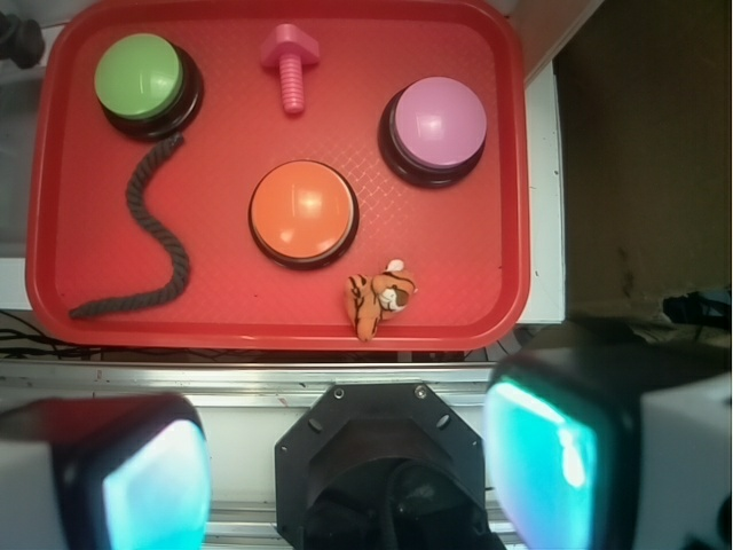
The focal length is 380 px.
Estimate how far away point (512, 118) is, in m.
0.309
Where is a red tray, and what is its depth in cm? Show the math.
Position in the image: (458, 287)
Opposite edges: (33, 175), (527, 175)
Apparent size = 527 - 33 = 494 px
Actual size ~ 41.6 cm
Depth = focal length * actual size / apparent size = 380 * 41.6 / 494 = 32.0 cm
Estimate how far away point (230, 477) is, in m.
0.306
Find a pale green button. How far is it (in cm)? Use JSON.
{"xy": [142, 81], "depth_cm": 28.4}
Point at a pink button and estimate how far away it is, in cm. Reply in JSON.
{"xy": [434, 128], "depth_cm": 28.5}
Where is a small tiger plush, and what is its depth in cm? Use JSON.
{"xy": [378, 298], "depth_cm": 28.6}
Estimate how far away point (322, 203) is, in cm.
28.6
